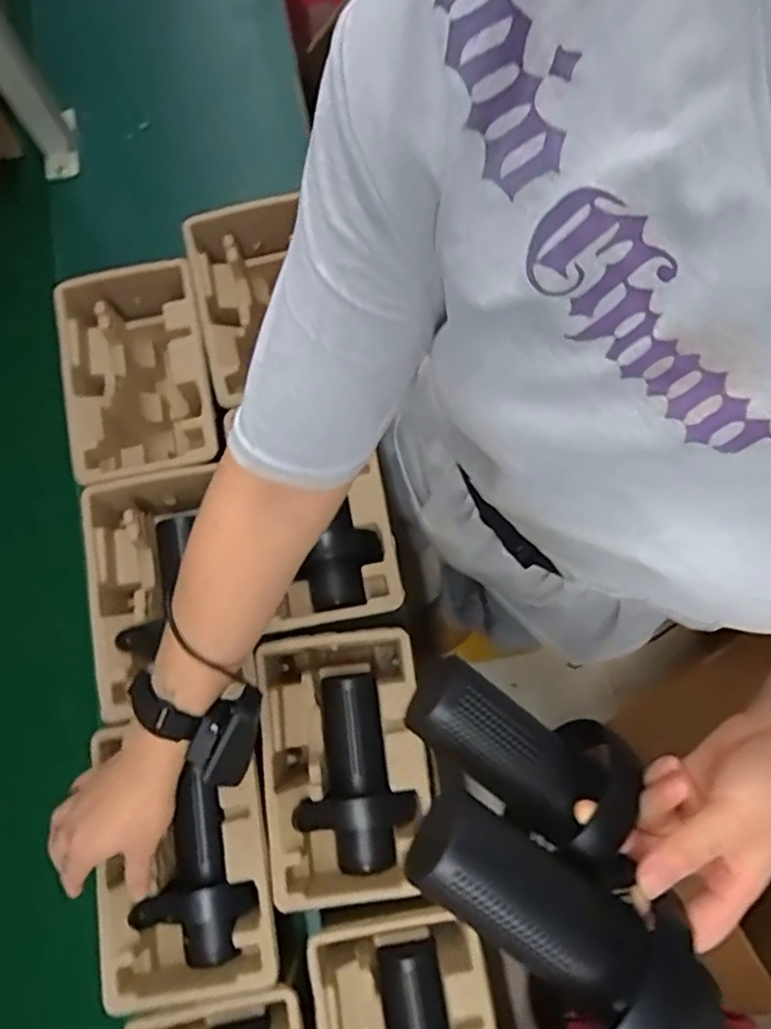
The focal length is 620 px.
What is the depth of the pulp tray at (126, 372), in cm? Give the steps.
Edge pixels: (117, 269), (148, 472)
True size: about 23.2 cm
Apparent size = sqrt((148 - 117)^2 + (472 - 269)^2) = 205 px
Distance from the camera = focal length * true size / apparent size = 620 * 23.2 / 205 = 70.2 cm
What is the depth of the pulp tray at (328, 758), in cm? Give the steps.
Edge pixels: (333, 633), (358, 905)
True size: about 26.7 cm
Apparent size = sqrt((358 - 333)^2 + (905 - 633)^2) = 273 px
Distance from the camera = focal length * true size / apparent size = 620 * 26.7 / 273 = 60.6 cm
